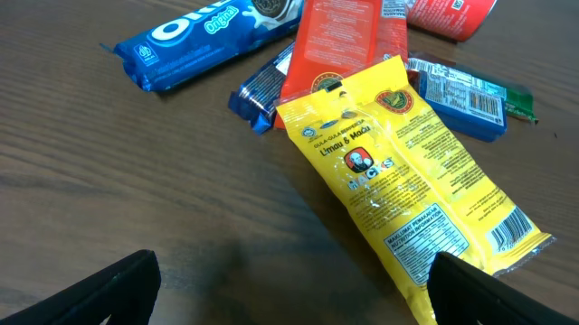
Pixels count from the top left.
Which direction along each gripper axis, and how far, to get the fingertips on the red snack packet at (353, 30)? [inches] Shift 1.9in right, 2.6in up and 7.2in forward.
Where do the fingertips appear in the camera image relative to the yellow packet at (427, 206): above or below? In the camera image, the fingertips are below the yellow packet at (427, 206).
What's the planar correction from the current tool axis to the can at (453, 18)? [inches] You'd move 6.0in right and 2.9in up.
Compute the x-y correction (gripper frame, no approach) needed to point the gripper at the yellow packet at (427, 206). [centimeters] You'd move 8.3cm right and 2.9cm down.
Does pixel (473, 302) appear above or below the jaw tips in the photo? Pixel (473, 302) appears below the jaw tips in the photo.
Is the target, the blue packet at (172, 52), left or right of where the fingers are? Confirmed: left.
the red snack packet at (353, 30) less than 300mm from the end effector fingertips Yes.
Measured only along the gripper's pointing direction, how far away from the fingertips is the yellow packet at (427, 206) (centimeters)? Around 7.7cm forward.
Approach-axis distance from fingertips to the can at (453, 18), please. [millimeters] It's 236mm.
